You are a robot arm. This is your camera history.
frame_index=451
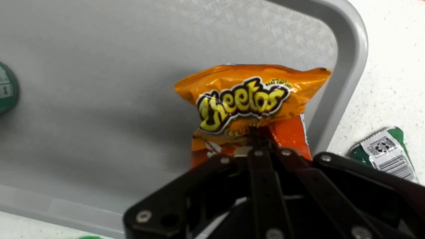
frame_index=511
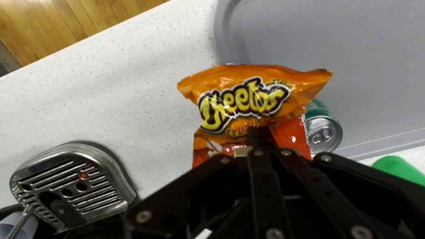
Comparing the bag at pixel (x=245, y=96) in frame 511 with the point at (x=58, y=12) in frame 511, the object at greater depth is the point at (x=58, y=12) in frame 511.
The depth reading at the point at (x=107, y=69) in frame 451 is 0.237 m.
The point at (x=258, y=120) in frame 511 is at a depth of 0.156 m.
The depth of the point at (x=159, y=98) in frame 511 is 0.363 m.
